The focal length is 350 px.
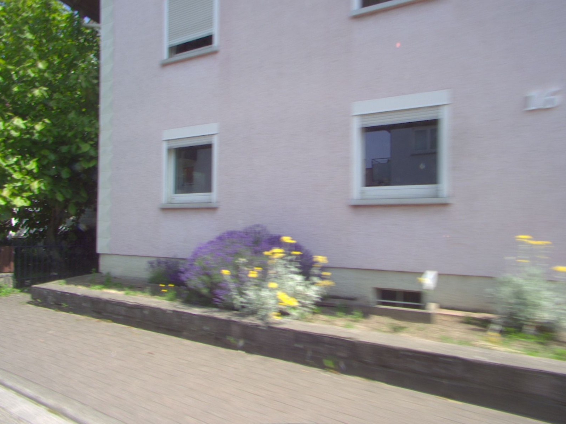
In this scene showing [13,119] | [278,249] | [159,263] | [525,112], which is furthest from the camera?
[13,119]

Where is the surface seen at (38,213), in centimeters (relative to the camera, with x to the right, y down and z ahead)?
(-901, 8, 1306)

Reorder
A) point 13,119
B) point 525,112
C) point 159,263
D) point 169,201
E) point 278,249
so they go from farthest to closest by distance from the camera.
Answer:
point 13,119
point 169,201
point 159,263
point 525,112
point 278,249

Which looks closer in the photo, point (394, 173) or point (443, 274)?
point (443, 274)

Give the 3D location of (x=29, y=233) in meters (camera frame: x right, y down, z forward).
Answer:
(-10.49, 0.84, 14.66)

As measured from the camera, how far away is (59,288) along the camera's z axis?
576 centimetres

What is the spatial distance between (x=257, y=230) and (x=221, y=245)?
908mm

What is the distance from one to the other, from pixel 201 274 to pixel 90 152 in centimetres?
448

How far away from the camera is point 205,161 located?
10.0 m

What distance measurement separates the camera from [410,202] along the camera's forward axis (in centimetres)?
459

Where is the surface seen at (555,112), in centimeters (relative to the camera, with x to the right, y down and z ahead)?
(317, -112, 398)

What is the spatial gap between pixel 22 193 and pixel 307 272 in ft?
19.3

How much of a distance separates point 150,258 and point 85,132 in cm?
303

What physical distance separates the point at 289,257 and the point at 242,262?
0.67 m

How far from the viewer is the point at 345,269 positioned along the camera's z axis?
5.04 meters

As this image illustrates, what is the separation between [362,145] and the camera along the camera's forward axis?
513cm

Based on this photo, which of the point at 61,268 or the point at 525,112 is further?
the point at 61,268

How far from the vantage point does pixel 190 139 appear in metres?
6.45

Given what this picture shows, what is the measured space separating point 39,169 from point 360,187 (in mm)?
6504

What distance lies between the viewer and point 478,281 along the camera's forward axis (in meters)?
4.27

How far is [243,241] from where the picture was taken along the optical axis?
5057 millimetres

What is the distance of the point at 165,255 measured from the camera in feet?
21.6

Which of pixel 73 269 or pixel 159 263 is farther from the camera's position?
pixel 73 269
